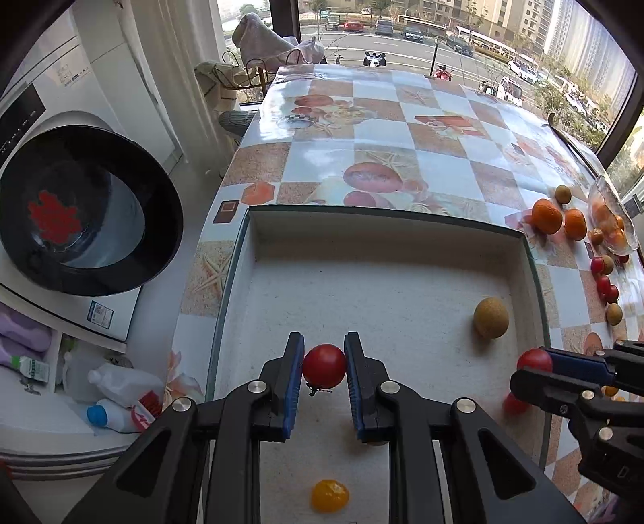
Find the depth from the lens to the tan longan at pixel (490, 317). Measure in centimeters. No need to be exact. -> The depth is 13 centimeters.
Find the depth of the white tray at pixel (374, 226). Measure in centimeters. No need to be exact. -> The depth is 16 centimeters.
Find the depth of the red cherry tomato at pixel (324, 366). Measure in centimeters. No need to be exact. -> The depth is 10 centimeters.
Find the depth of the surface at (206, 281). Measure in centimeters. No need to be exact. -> The depth is 17 centimeters.
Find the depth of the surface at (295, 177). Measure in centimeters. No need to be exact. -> The depth is 21 centimeters.
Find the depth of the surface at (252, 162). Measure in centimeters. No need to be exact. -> The depth is 23 centimeters.
